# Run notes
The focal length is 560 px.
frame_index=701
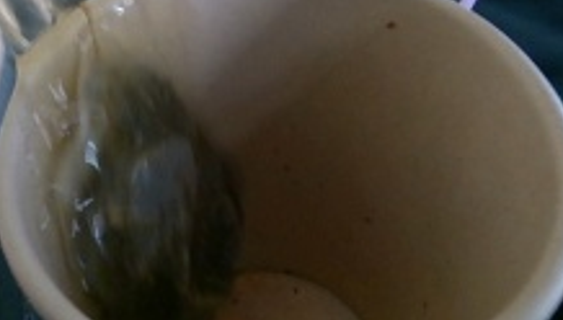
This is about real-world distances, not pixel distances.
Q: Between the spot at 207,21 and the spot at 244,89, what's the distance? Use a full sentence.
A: Measured in 3D, the distance from the spot at 207,21 to the spot at 244,89 is 1.4 centimetres.
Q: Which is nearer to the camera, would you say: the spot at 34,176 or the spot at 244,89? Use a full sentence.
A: Checking the spot at 34,176 against the spot at 244,89, the one with less depth is the spot at 34,176.
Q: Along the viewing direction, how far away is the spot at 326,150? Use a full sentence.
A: The z-distance from the camera to the spot at 326,150 is 10.6 centimetres.
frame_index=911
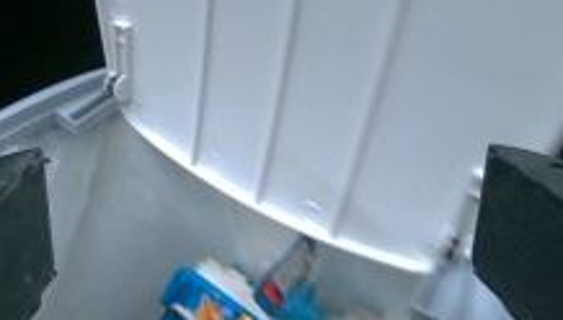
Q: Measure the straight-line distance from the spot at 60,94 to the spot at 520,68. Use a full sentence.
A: The 3D distance between the spot at 60,94 and the spot at 520,68 comes to 16.5 centimetres.
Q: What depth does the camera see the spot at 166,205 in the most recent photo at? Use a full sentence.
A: The camera sees the spot at 166,205 in the most recent photo at a depth of 25.2 centimetres.
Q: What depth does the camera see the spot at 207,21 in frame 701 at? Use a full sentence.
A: The camera is separated from the spot at 207,21 in frame 701 by 8.9 centimetres.
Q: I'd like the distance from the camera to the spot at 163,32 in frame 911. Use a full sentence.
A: The camera sees the spot at 163,32 in frame 911 at a depth of 20.8 centimetres.
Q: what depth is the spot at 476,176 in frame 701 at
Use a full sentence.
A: Along the camera's viewing axis, the spot at 476,176 in frame 701 is 8.3 centimetres out.
